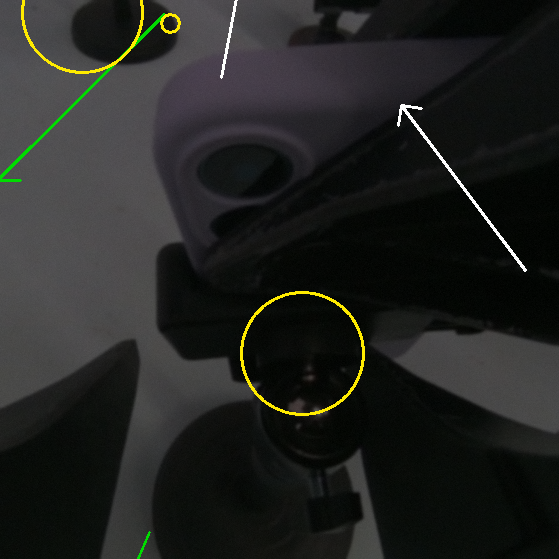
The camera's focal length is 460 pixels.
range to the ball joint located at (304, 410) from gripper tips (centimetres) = 4.0
